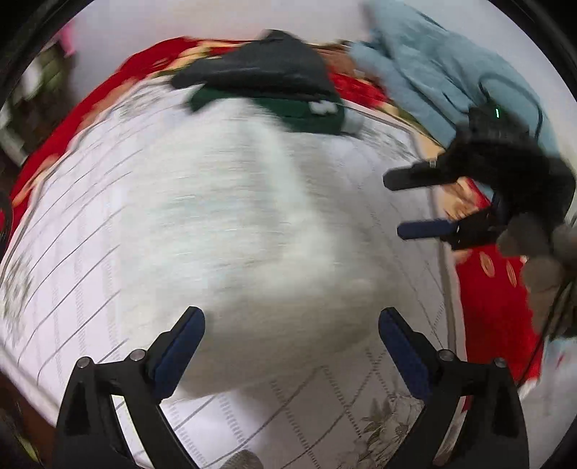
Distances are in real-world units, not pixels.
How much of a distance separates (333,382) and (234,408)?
109 mm

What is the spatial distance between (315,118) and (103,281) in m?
0.419

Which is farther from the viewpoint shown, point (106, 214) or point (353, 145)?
point (353, 145)

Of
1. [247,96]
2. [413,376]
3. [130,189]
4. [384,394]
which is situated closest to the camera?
[413,376]

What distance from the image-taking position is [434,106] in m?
0.448

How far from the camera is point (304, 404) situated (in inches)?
7.44

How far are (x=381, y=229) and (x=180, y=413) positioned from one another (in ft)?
1.134

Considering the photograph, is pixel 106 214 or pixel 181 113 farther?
pixel 181 113

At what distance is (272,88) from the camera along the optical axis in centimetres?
31.8

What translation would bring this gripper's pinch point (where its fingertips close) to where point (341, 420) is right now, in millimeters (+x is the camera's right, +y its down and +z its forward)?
(58, 164, 54)

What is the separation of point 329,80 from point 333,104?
0.059m

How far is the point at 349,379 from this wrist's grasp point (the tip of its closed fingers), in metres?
0.155

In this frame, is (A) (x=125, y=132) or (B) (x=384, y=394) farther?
(A) (x=125, y=132)

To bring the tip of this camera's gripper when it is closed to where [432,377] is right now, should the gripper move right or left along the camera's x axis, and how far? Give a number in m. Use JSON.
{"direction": "right", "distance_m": 0.049}

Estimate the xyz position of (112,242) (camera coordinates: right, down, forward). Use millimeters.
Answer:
(-244, -2, 231)

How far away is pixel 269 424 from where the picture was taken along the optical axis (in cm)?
17.3

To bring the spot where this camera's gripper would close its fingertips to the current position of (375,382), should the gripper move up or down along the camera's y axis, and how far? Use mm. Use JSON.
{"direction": "down", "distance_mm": 128}

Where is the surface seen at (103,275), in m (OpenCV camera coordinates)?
(-0.244, 0.041, 0.210)

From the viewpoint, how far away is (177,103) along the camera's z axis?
0.391 meters

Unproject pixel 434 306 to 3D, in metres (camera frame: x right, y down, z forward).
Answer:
(0.214, 0.093, 0.268)

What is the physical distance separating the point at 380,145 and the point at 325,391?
1.488 feet

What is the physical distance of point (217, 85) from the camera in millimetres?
310

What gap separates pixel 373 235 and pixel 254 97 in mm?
311

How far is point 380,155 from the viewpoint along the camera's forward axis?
1.282 ft

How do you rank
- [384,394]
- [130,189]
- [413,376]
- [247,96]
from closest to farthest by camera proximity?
[413,376] < [384,394] < [130,189] < [247,96]

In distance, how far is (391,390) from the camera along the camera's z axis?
0.205m

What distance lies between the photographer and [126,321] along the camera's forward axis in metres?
0.192
